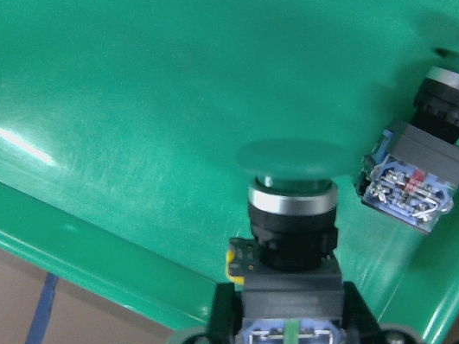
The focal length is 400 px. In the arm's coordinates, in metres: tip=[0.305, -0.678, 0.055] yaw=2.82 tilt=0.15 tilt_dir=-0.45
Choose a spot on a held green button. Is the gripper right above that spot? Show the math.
Held green button: pixel (290, 200)
Spot straight below the gripper: (292, 260)
Gap right in the picture ≈ 0.004 m
Gap up in the picture ≈ 0.047 m
Picture right, in the arm's axes = (cos(yaw), sin(yaw)) = (cos(2.82), sin(2.82)) = (-0.949, 0.316)
Picture up, in the arm's axes = (-sin(yaw), cos(yaw)) = (-0.316, -0.949)
Move = gap right × picture right + gap up × picture up = 0.004 × (-0.949, 0.316) + 0.047 × (-0.316, -0.949) = (-0.019, -0.043) m
Goal = tip + move = (0.305, -0.678) + (-0.019, -0.043) = (0.286, -0.721) m
Distance to move = √((-0.019)² + (-0.043)²) = 0.047 m
Lined up (within 0.02 m)? 0.047 ≥ 0.02, so no
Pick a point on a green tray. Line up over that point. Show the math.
Green tray: pixel (132, 75)
Spot straight below the gripper: (292, 260)
Gap right in the picture ≈ -0.081 m
Gap up in the picture ≈ 0.100 m
Picture right, in the arm's axes = (cos(yaw), sin(yaw)) = (cos(2.82), sin(2.82)) = (-0.949, 0.316)
Picture up, in the arm's axes = (-sin(yaw), cos(yaw)) = (-0.316, -0.949)
Move = gap right × picture right + gap up × picture up = -0.081 × (-0.949, 0.316) + 0.100 × (-0.316, -0.949) = (0.045, -0.120) m
Goal = tip + move = (0.305, -0.678) + (0.045, -0.120) = (0.350, -0.798) m
Distance to move = √(0.045² + (-0.120)²) = 0.128 m
Lined up to begin with (within 0.02 m)? 0.128 ≥ 0.02, so no
